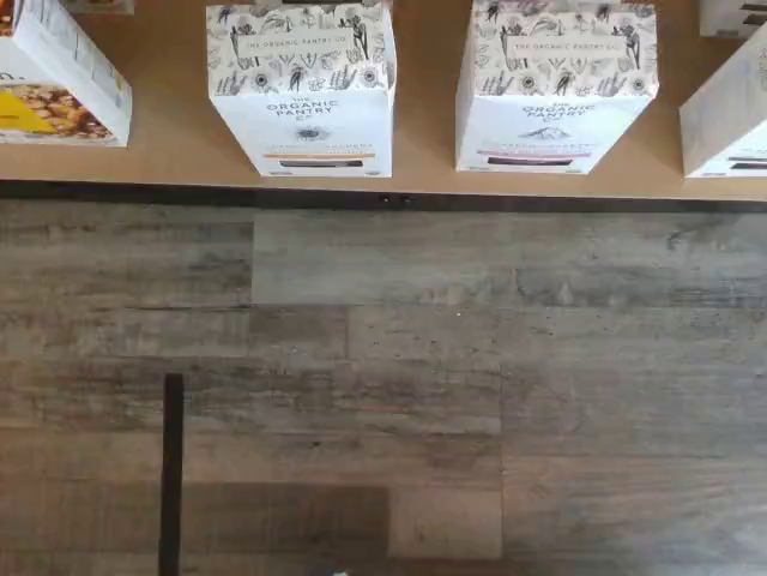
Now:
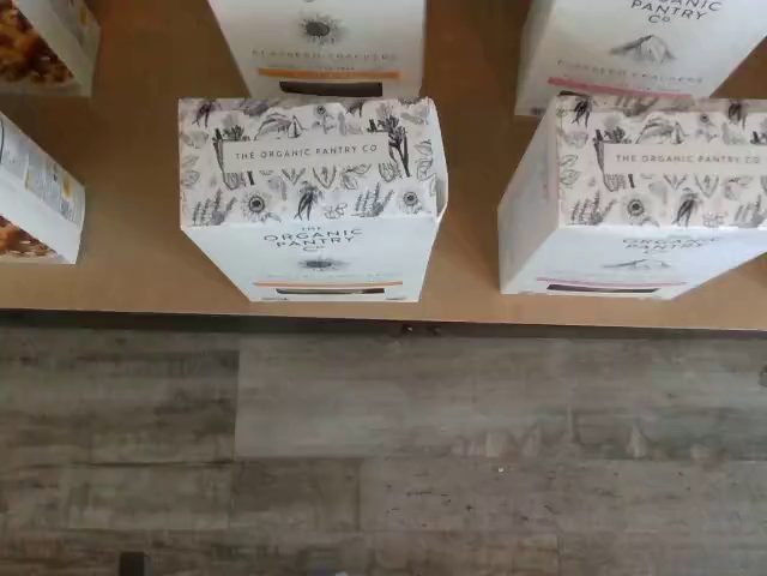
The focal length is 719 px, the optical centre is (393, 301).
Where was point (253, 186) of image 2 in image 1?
[259, 67]
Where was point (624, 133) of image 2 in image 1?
[522, 28]
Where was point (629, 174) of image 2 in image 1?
[524, 58]
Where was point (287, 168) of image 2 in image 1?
[282, 54]
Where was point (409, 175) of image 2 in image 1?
[368, 59]
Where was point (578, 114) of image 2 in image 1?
[490, 14]
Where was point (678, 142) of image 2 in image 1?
[560, 34]
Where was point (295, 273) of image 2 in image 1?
[292, 143]
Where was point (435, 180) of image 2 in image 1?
[386, 62]
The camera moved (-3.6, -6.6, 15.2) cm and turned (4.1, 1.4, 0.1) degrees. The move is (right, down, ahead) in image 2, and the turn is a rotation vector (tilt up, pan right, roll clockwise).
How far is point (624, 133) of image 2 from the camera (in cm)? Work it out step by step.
Same point in image 1: (522, 28)
Lens distortion: small
With the camera's turn undone = (522, 28) rotated by (-4.1, -1.4, -0.1) degrees = (501, 86)
Disparity in x = 501 - 624 = -123 px
Pixels from centre = 501 - 393 = 108 px
Depth = (focal length * move right - pixels from centre * move ahead) / disparity = (719 * (-3.6) - 108 * 15.2) / (-123) = (-2588.4 - 1641.6) / (-123) = -4230 / (-123) = 34.4 cm
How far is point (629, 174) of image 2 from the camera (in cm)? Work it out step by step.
Same point in image 1: (524, 58)
Lens distortion: small
With the camera's turn undone = (524, 58) rotated by (-4.1, -1.4, -0.1) degrees = (503, 115)
Disparity in x = 503 - 629 = -126 px
Pixels from centre = 503 - 393 = 110 px
Depth = (focal length * move right - pixels from centre * move ahead) / disparity = (719 * (-3.6) - 110 * 15.2) / (-126) = (-2588.4 - 1672) / (-126) = -4260.4 / (-126) = 33.8 cm
